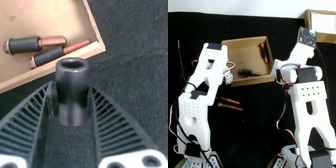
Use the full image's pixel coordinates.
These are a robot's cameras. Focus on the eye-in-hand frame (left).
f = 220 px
Operator: Sanity check: how long is the held sleeve seen at (x=71, y=105) really? (Unit: centimetres) Leave out the unit.
Robot: 4.0
Operator: Depth of the held sleeve seen at (x=71, y=105) from the viewer? (Unit: centimetres) Leave out the unit.
Robot: 12.7
Operator: open gripper how much for the held sleeve seen at (x=71, y=105)? (Unit: centimetres) Leave out the unit.
Robot: 1.7
